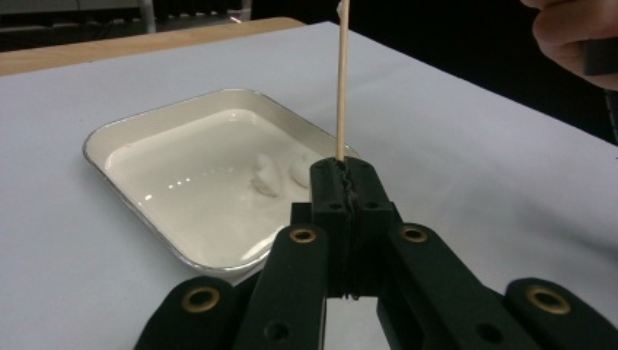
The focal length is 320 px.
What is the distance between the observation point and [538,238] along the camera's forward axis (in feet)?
0.79

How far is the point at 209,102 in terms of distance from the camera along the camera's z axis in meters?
0.27

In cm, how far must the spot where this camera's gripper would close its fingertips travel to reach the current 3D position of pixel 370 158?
17.3

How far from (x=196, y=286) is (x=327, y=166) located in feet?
0.18

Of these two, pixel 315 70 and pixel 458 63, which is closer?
pixel 315 70

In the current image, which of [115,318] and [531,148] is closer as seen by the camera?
[115,318]

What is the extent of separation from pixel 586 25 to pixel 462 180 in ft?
0.54

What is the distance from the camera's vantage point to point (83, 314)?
145 mm

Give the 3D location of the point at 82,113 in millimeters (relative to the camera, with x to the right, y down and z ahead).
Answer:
(-182, -50, 252)

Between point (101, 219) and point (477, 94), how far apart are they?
1.521 feet

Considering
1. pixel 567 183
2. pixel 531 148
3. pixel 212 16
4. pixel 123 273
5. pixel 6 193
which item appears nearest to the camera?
pixel 123 273

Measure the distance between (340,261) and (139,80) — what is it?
304mm

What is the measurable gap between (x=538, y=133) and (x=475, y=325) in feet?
1.40

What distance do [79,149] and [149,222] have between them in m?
0.10

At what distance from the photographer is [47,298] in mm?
147

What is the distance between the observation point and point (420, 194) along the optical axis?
0.835 ft

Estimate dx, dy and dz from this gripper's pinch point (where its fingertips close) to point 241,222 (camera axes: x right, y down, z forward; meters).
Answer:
(-0.052, 0.022, 0.085)

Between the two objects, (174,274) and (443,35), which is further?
(443,35)

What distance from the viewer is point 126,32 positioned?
5.670 feet

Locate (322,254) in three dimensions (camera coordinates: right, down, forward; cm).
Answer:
(0.3, 1.7, 6.7)

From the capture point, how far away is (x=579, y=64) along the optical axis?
0.15 metres

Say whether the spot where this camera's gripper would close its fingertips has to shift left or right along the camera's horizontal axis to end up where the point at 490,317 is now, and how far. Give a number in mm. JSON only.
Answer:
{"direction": "right", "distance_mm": 20}

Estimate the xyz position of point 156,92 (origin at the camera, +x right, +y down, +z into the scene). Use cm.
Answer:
(-14.2, -7.7, 29.5)

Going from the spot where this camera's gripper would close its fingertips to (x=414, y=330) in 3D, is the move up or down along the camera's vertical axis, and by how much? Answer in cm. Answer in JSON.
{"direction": "down", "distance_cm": 2.4}

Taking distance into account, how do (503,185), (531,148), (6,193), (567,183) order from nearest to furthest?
(6,193)
(503,185)
(567,183)
(531,148)

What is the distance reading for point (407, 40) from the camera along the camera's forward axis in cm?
83.6

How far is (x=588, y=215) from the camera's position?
0.28 meters
